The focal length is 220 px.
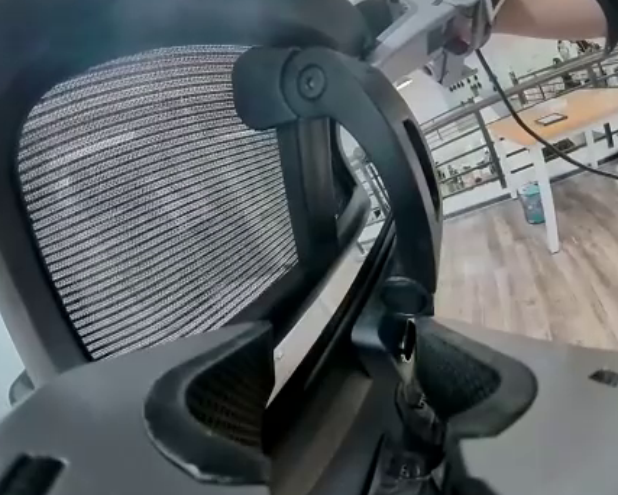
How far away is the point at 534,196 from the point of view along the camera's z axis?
93.6 cm

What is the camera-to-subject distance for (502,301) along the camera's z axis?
853 mm

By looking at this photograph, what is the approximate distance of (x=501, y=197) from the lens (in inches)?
57.62

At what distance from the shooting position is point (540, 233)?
36.95 inches

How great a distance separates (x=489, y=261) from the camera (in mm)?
1110

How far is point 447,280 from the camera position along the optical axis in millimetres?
1245
